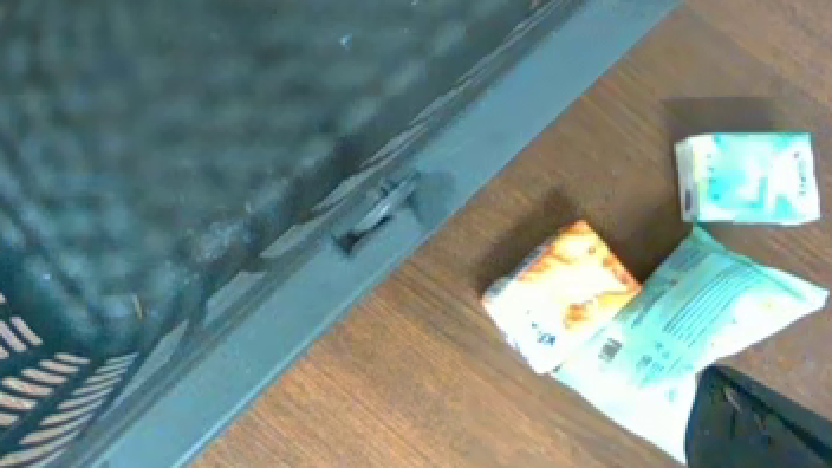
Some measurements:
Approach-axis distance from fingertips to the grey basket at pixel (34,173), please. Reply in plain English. The forward offset of the grey basket at pixel (34,173) from the gripper's fingertips along the approach axis is 11.0 in.
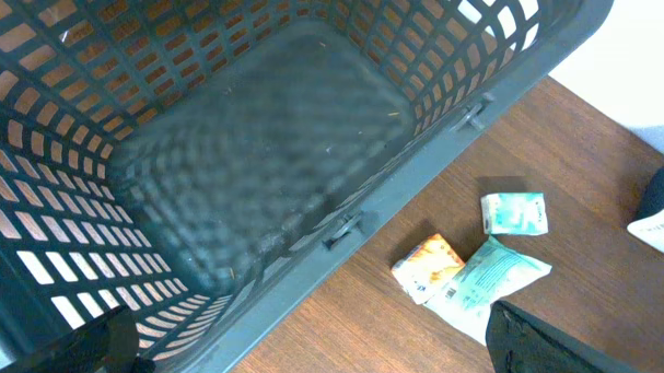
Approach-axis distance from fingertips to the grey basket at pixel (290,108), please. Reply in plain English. The forward offset of the grey basket at pixel (290,108) from the gripper's fingertips along the approach axis is 14.7 in.
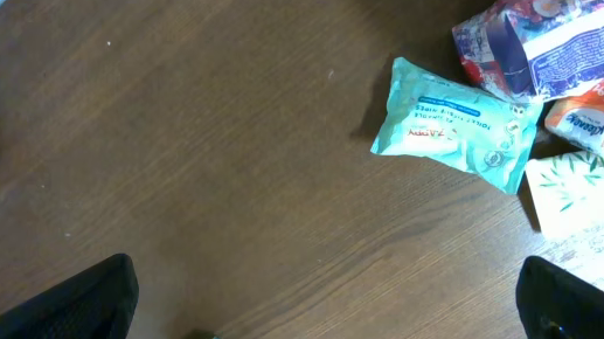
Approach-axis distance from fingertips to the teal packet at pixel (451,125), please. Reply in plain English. The forward offset of the teal packet at pixel (451,125) from the gripper's fingertips along the approach axis is 8.2 in.
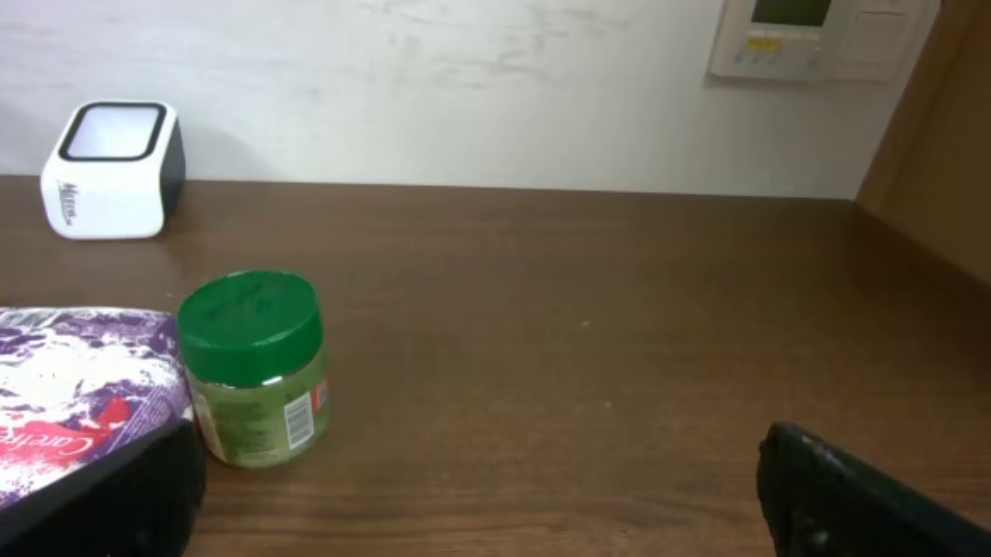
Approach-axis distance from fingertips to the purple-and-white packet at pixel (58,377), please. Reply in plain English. The forward offset of the purple-and-white packet at pixel (58,377) from the gripper's fingertips along the approach axis is 5.1 in.
